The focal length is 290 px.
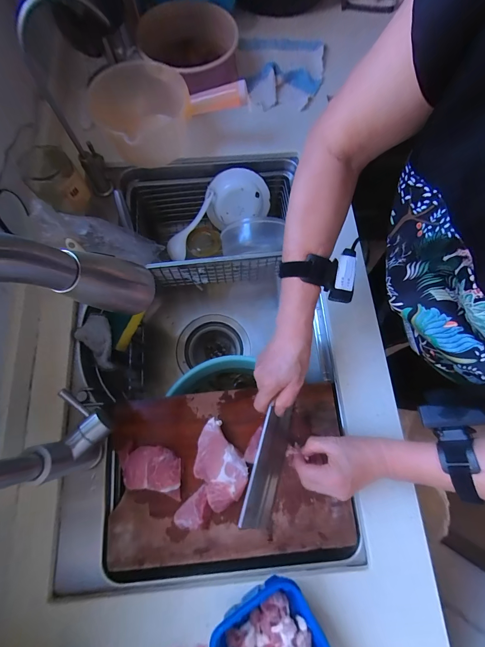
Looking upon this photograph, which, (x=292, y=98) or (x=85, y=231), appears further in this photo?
(x=292, y=98)

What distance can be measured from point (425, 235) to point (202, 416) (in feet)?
1.311

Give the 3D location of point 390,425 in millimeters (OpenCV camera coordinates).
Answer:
(233, 162, 451)

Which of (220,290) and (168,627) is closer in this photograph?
(168,627)

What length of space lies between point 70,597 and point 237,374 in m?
0.423

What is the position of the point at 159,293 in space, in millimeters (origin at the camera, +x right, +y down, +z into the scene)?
(-225, -81, 771)

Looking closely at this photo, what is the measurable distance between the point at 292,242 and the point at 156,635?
552 millimetres

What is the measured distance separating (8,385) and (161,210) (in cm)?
50.2

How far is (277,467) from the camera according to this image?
1.401 feet

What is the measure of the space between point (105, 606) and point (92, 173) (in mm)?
721

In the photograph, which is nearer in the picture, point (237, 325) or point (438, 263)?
point (438, 263)

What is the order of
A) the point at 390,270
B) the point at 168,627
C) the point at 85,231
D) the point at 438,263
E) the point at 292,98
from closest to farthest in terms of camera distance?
1. the point at 438,263
2. the point at 390,270
3. the point at 168,627
4. the point at 85,231
5. the point at 292,98

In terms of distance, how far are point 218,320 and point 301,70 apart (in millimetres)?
625

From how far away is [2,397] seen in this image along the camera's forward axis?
1.402 feet

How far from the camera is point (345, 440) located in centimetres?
40.2

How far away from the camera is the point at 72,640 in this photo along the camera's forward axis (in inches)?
14.85

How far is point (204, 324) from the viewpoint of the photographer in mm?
739

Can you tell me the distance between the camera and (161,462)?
44.3 cm

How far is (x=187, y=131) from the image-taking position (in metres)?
0.564

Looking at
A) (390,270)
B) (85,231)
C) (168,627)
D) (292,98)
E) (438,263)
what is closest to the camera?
(438,263)

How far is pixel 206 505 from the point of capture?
0.425 m

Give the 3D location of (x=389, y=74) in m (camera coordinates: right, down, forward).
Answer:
(0.124, -0.210, 0.241)

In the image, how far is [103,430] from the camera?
390 millimetres
